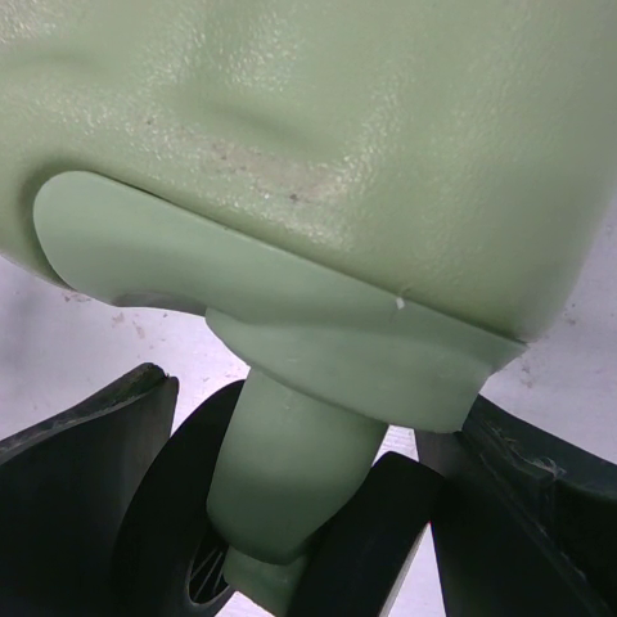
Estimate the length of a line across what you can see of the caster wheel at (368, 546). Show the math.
Real size ≈ 1.4 cm
Opposite edges: (327, 527), (406, 565)
Size in the image = √((406 − 327)² + (565 − 527)²) = 88 px
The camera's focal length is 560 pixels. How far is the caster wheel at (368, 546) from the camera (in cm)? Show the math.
Depth = focal length × real size ÷ size in the image = 560 × 1.4 ÷ 88 = 8.9 cm
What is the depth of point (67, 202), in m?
0.078
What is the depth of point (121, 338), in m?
0.349
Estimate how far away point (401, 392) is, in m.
0.075
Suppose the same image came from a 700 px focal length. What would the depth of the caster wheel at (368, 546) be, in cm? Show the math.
Depth = focal length × real size ÷ size in the image = 700 × 1.4 ÷ 88 = 11.1 cm
